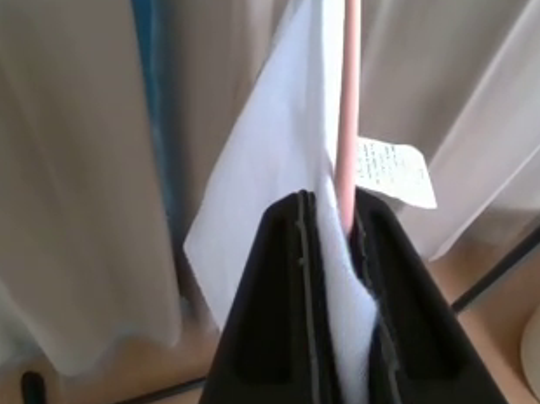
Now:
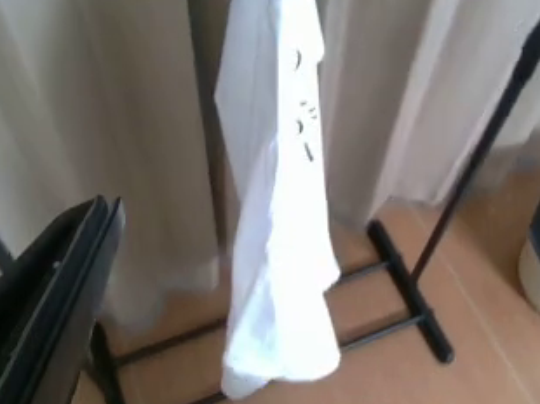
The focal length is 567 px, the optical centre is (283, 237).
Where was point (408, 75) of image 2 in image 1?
[427, 144]
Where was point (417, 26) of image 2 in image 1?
[446, 94]
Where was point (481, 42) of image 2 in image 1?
[518, 110]
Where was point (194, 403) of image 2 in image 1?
out of view
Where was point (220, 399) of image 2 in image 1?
out of view
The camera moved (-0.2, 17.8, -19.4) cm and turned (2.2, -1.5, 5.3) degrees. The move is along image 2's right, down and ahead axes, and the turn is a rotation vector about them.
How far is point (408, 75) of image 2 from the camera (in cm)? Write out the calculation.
In image 1: (427, 144)
Lens distortion: small
With the camera's turn undone = (427, 144) rotated by (-2.2, 1.5, -5.3) degrees = (434, 152)
Disparity in y = 152 - 75 = 77 px
Pixels from centre = 152 - 237 = -85 px
Depth = (focal length * move down - pixels from centre * move ahead) / disparity = (567 * 17.8 - (-85) * (-19.4)) / 77 = (10092.6 - 1649) / 77 = 8443.6 / 77 = 109.7 cm
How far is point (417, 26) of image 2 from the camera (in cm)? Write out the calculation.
In image 1: (446, 94)
Lens distortion: small
With the camera's turn undone = (446, 94) rotated by (-2.2, 1.5, -5.3) degrees = (448, 101)
Disparity in y = 101 - 26 = 75 px
Pixels from centre = 101 - 237 = -136 px
Depth = (focal length * move down - pixels from centre * move ahead) / disparity = (567 * 17.8 - (-136) * (-19.4)) / 75 = (10092.6 - 2638.4) / 75 = 7454.2 / 75 = 99.4 cm
